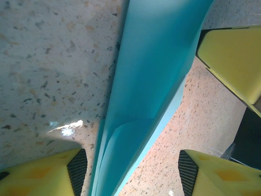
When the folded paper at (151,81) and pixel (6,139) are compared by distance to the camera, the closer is pixel (6,139).
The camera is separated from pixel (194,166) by 71 millimetres.
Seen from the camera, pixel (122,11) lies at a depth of 83 millimetres.
